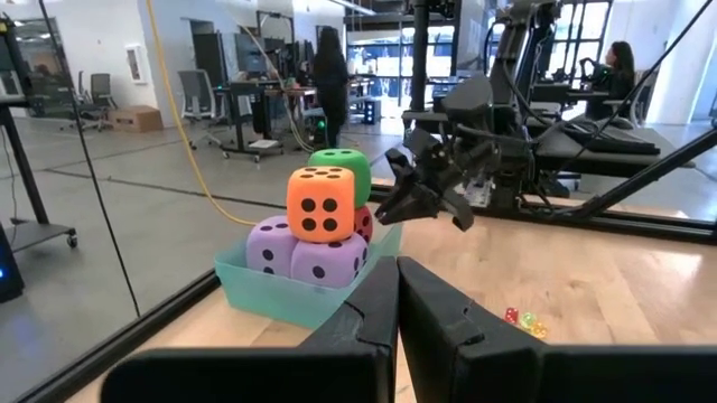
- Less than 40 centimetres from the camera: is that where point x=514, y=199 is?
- no
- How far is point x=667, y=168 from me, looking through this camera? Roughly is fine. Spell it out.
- sixty-three centimetres
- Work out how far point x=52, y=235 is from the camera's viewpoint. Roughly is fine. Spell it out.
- two hundred twenty-five centimetres
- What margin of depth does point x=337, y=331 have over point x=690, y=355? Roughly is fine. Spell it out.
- three centimetres
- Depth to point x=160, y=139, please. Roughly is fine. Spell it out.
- five hundred thirty-one centimetres
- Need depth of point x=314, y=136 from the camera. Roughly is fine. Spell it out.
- four hundred seventy-six centimetres
